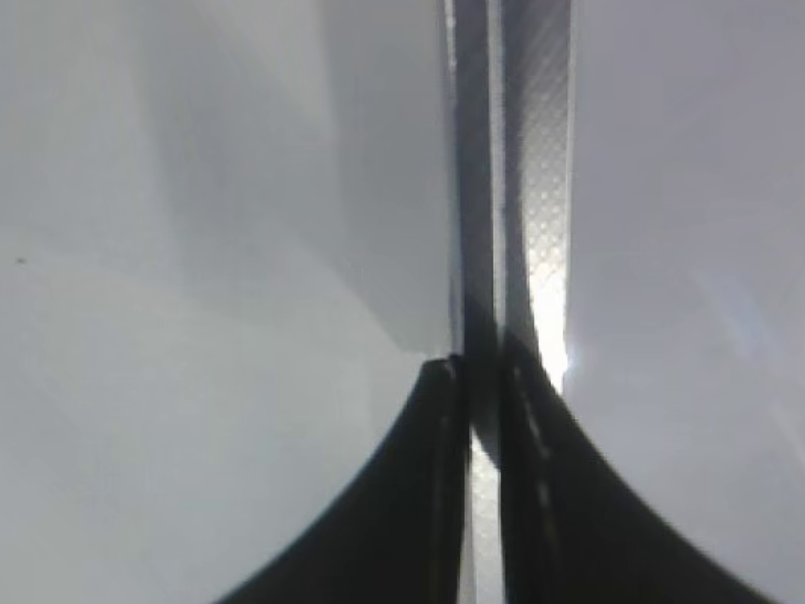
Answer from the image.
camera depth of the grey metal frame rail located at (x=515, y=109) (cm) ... 10.4
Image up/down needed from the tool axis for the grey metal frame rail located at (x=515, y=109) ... up
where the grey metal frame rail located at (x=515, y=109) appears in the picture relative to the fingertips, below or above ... above
